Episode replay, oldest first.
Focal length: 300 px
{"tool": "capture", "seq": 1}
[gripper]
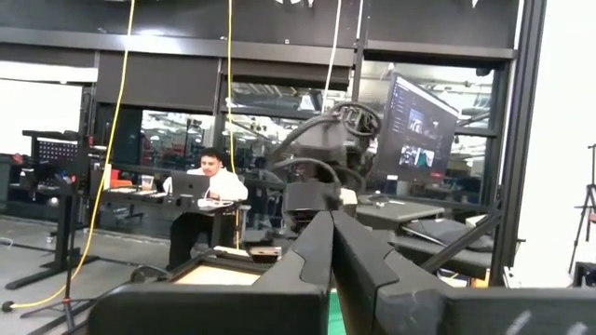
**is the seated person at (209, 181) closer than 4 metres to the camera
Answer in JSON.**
{"answer": true}

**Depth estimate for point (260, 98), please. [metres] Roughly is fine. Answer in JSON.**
{"answer_m": 3.5}

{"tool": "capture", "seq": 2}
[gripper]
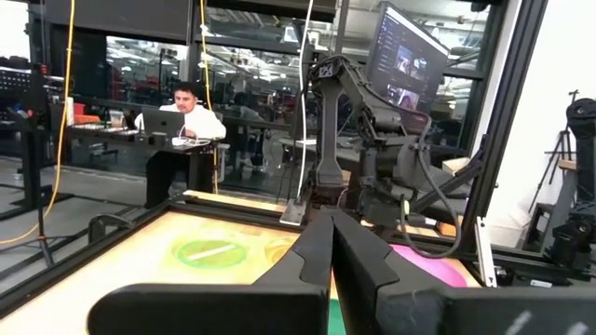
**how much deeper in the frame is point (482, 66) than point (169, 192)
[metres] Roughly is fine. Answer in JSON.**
{"answer_m": 0.6}

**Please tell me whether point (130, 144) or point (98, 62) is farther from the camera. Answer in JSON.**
{"answer": "point (98, 62)"}

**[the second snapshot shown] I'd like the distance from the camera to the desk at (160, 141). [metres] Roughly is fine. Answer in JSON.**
{"answer_m": 2.0}

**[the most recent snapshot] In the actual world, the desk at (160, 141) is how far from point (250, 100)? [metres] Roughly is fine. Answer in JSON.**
{"answer_m": 1.5}

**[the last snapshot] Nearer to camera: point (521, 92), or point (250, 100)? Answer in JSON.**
{"answer": "point (521, 92)"}

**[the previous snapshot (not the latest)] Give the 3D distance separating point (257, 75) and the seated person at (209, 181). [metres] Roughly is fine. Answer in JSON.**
{"answer_m": 1.4}

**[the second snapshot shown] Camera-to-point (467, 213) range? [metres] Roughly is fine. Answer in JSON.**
{"answer_m": 0.7}

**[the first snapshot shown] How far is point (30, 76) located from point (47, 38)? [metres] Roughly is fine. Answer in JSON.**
{"answer_m": 0.5}

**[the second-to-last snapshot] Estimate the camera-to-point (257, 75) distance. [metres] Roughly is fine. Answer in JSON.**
{"answer_m": 3.2}

